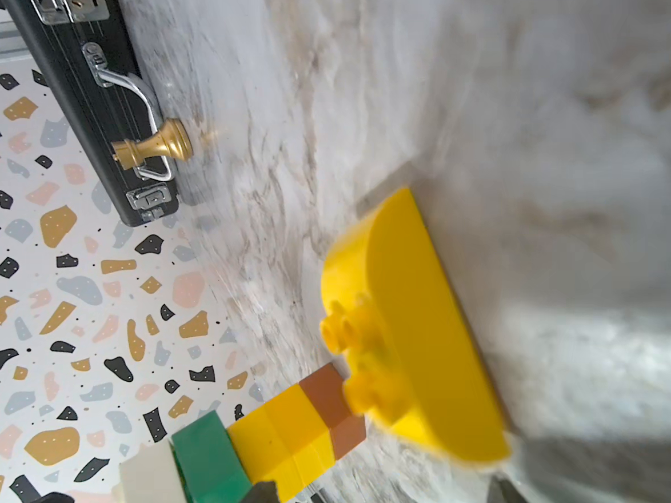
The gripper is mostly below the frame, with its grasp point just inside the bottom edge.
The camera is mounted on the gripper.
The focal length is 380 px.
**Question:** If I want the fingers aimed exactly at the half-round yellow brick, how do I shift them without going forward?
**Answer:** right: 6 mm; up: 42 mm

**Question:** By how much should the gripper move forward to bring its tips level with the half-round yellow brick?
**Answer:** ~8 mm

